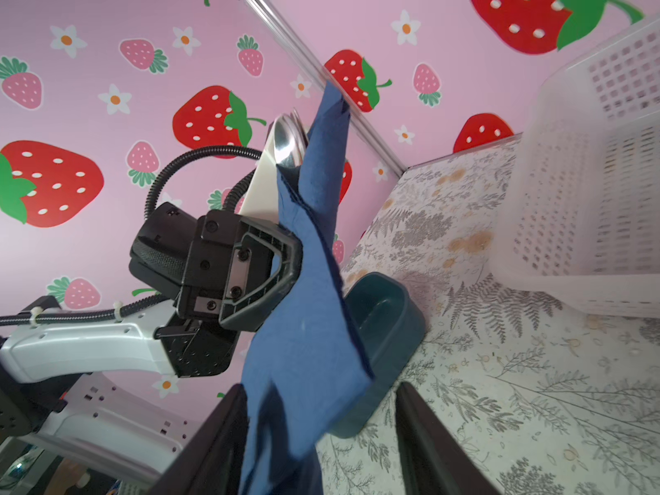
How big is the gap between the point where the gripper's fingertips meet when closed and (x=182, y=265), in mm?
187

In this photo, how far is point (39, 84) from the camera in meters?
0.546

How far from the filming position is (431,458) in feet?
0.219

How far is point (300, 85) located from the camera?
778 mm

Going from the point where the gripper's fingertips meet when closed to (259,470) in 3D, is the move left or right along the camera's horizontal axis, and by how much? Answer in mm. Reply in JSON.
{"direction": "left", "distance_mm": 17}

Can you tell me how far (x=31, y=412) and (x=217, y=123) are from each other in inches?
24.04

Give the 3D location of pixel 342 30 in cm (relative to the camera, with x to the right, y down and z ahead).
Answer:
(2.9, -48.4, 65.1)

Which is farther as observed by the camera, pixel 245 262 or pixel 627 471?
pixel 627 471

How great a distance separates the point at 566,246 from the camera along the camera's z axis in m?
0.324

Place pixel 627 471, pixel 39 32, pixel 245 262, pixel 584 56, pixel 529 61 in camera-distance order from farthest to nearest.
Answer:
pixel 39 32 > pixel 529 61 > pixel 584 56 > pixel 627 471 > pixel 245 262

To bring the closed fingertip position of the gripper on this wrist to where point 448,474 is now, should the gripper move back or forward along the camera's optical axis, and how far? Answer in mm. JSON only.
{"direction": "back", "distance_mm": 35}

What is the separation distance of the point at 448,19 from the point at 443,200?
31.3 cm

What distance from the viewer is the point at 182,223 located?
239 mm

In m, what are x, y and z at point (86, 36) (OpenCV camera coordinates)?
(-0.526, -0.426, 0.572)

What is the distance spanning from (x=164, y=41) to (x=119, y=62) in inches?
4.33

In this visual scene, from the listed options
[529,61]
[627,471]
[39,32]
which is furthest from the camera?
[39,32]

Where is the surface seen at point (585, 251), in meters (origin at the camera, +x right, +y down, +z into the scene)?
(0.289, 0.003, 0.325)

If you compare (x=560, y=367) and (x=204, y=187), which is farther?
(x=204, y=187)

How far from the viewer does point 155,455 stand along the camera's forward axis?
0.366 metres

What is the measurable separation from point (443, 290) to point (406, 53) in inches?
18.92

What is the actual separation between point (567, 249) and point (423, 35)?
464mm

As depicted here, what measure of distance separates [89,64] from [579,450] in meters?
0.965

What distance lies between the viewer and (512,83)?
0.518 meters

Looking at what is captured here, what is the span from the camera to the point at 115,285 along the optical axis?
0.621 metres

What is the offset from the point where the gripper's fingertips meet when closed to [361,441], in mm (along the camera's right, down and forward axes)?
(48, 211, 308)

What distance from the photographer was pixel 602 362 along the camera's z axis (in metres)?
0.266
